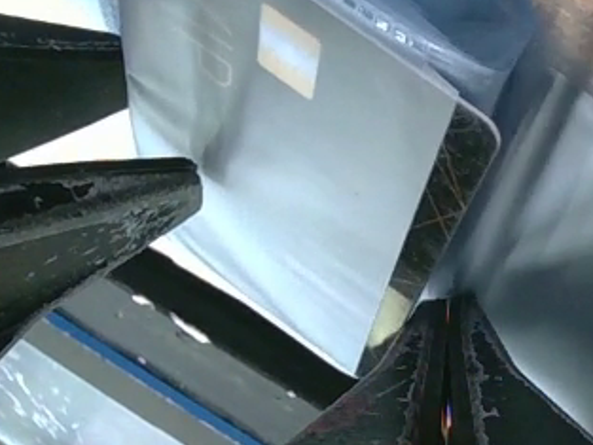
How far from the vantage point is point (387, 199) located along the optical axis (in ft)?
0.38

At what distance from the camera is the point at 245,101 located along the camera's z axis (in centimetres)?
11.8

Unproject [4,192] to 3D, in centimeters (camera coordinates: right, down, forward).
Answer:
(-3.2, -0.4, 10.2)

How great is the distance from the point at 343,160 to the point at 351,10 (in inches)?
1.04

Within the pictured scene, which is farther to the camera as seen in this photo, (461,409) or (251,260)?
(251,260)

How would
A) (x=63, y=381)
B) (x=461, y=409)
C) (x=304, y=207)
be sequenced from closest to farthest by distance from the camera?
(x=461, y=409) < (x=304, y=207) < (x=63, y=381)

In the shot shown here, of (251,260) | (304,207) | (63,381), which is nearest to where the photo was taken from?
(304,207)

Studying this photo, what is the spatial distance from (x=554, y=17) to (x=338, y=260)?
2.44 inches

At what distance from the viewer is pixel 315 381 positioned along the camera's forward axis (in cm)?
23.8

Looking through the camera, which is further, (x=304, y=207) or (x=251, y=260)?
(x=251, y=260)

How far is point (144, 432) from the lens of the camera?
0.38m

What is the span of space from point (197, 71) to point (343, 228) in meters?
0.03

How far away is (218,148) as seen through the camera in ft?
0.43

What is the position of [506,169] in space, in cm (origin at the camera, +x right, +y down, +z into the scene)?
(2.7, -0.7, 10.3)

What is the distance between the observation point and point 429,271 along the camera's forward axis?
0.12m

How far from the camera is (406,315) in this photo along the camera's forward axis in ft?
0.44

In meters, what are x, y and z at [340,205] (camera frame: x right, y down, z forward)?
(0.007, -0.003, 0.122)

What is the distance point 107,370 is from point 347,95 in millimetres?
254

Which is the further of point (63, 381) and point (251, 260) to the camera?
point (63, 381)

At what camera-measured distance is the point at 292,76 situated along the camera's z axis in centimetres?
10.7

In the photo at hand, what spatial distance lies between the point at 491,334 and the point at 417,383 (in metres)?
0.03

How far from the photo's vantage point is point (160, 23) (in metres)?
0.12

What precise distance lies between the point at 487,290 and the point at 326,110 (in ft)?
0.13
